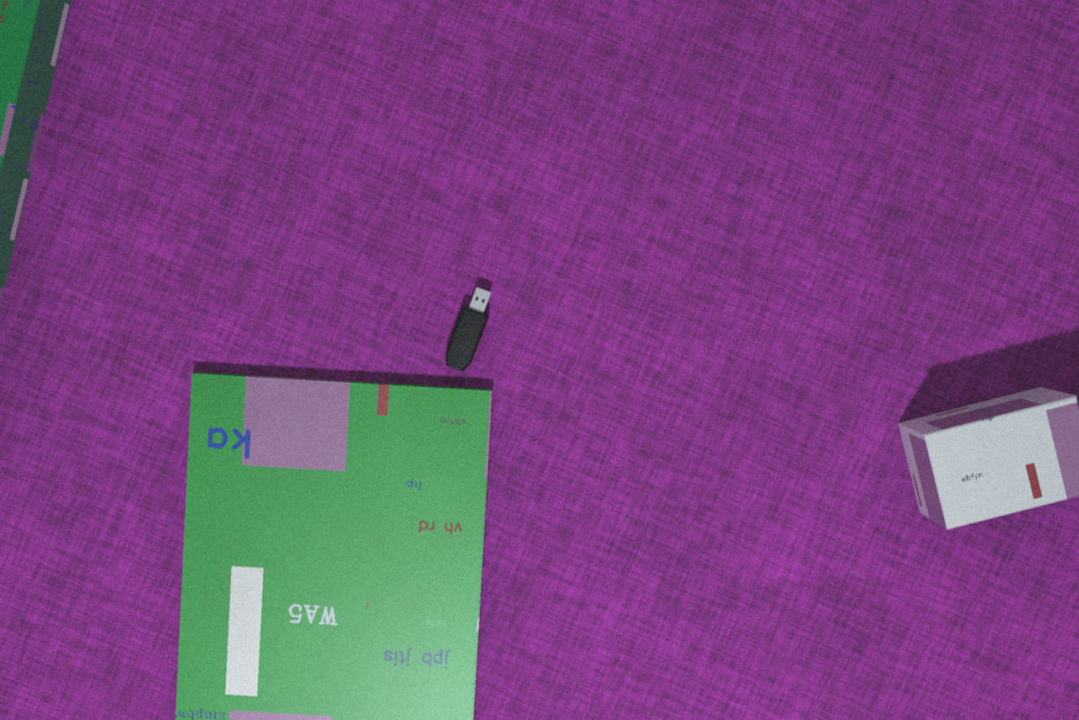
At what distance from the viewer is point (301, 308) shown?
2.896 ft

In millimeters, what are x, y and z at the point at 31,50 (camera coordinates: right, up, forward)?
(-251, 153, 830)

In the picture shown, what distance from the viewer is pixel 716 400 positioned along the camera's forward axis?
88.6cm

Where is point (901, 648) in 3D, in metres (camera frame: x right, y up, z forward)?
(0.192, -0.154, 0.893)

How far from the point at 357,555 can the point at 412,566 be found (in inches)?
1.15

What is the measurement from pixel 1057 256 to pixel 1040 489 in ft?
0.434

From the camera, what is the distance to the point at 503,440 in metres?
0.887

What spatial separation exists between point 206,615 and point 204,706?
1.92 inches

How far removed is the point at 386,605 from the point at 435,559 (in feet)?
0.116

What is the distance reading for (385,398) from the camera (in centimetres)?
87.4

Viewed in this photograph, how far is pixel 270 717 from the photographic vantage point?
88.3cm

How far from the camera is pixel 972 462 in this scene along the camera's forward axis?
82.7cm

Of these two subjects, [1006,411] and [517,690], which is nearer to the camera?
[1006,411]

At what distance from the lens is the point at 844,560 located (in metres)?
0.891

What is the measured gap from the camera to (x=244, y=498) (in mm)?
877
